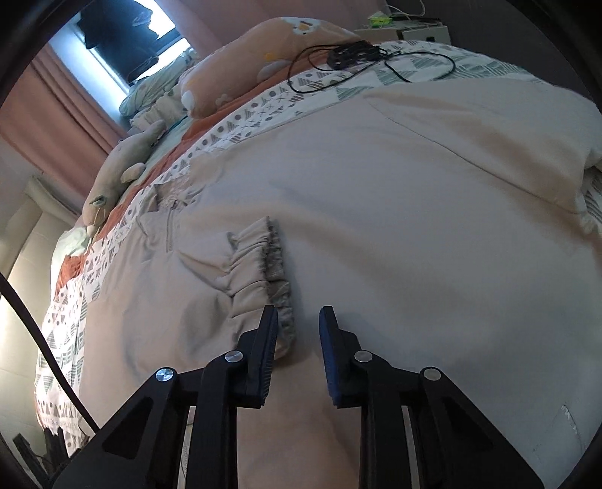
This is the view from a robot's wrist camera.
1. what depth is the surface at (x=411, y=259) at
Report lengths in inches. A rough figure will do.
Approximately 5 inches
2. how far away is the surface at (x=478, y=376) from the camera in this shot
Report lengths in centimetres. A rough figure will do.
Approximately 8 centimetres
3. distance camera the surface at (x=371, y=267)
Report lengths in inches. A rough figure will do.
Approximately 6 inches
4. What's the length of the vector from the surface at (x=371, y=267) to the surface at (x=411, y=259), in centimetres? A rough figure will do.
Approximately 3 centimetres
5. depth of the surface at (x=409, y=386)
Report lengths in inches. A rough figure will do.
Approximately 3 inches
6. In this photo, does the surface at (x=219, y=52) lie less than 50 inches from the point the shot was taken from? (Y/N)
Y
